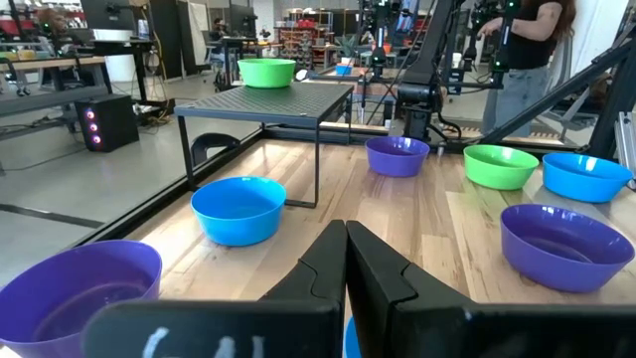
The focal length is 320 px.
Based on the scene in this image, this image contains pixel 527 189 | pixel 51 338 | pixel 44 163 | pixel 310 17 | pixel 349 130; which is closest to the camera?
pixel 51 338

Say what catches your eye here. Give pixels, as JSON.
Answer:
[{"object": "person", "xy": [527, 50]}]

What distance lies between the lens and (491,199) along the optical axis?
510 millimetres

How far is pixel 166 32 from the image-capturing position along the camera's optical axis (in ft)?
12.959

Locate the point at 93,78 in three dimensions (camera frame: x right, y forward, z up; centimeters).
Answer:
(-257.1, 361.7, 117.9)

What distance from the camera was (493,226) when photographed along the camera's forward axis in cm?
43.9

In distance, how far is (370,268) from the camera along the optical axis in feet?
0.239

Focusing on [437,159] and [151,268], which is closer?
[151,268]

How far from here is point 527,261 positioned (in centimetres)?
33.4

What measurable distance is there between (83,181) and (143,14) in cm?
228.6

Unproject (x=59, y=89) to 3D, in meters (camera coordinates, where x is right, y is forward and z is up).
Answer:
(-2.696, 3.287, 0.949)

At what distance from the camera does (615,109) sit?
0.606 meters

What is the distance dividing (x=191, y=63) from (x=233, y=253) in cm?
444.8

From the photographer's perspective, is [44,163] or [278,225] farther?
[44,163]

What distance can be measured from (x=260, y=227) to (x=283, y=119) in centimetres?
14.8

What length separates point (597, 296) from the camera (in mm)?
320

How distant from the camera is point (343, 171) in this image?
1.984ft

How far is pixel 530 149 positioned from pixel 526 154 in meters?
0.152
